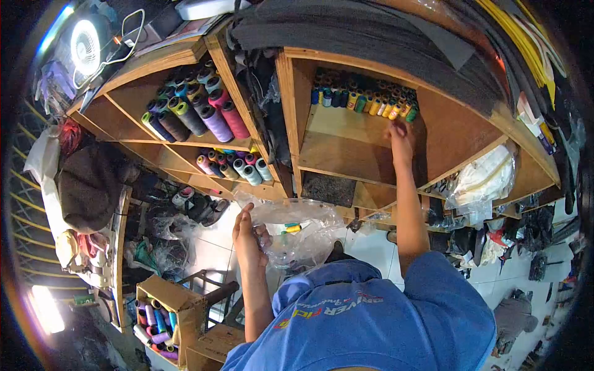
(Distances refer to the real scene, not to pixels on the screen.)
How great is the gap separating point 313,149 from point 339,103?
159 millimetres

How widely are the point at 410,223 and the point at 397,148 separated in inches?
6.83

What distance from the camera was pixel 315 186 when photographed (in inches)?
29.05

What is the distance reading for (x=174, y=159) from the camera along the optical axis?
0.831m

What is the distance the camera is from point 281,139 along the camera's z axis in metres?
0.416

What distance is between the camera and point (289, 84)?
0.243 meters

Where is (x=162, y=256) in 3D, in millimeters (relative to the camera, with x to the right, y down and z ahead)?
(-1063, 508, 1099)

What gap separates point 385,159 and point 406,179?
3.72 inches

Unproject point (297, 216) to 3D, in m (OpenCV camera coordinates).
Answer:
(-0.010, 0.063, 0.458)

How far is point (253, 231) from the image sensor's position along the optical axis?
0.351 metres

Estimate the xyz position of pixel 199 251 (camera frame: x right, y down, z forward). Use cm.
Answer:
(-84.6, 50.6, 135.7)

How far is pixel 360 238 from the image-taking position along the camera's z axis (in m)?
1.289

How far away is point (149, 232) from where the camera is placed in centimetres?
109.7

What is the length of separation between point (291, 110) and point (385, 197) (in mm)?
565

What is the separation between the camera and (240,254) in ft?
1.074

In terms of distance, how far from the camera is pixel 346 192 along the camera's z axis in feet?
2.365

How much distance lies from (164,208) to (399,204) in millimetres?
1502

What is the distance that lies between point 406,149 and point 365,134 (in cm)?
12.9
